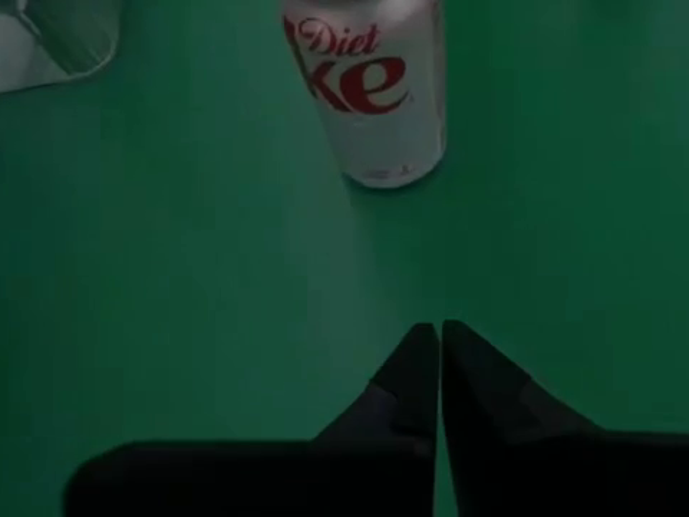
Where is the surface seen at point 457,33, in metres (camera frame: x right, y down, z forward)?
(0.072, -0.143, 0.294)

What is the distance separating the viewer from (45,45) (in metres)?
0.365

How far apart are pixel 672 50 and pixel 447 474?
264mm

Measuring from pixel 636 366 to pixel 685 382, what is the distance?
20 millimetres

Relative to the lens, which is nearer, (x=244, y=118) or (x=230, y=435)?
(x=230, y=435)

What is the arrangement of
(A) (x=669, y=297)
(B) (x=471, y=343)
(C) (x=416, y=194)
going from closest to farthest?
(B) (x=471, y=343), (A) (x=669, y=297), (C) (x=416, y=194)

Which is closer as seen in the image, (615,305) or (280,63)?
(615,305)

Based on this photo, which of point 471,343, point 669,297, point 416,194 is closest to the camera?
point 471,343

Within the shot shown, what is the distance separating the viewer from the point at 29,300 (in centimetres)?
28.2

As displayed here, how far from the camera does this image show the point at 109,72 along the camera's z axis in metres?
0.347

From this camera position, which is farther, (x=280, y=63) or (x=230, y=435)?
(x=280, y=63)

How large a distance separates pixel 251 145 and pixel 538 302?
7.47 inches

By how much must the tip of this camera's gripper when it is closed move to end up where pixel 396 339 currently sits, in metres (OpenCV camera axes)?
(0.007, 0.020, 0.118)

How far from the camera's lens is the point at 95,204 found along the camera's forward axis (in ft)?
0.986

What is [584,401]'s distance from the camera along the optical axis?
0.196m

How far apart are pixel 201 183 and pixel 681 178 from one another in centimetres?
26.4

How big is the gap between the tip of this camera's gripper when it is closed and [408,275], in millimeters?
131

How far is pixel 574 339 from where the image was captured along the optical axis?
0.207m

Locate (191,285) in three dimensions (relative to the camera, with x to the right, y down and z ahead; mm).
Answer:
(-83, 15, 263)

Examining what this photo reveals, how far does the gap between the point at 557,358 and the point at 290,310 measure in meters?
0.131

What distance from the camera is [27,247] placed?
29.8cm

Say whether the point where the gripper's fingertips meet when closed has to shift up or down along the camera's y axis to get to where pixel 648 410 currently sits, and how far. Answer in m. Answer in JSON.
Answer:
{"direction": "down", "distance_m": 0.045}

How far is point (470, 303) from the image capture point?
224 millimetres

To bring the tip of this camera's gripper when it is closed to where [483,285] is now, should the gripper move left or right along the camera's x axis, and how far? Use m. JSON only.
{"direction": "right", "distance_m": 0.049}

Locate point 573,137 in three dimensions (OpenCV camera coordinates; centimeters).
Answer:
(12.5, -6.6, 24.8)

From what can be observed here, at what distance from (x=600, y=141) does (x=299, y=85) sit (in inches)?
7.24

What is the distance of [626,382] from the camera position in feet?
0.640
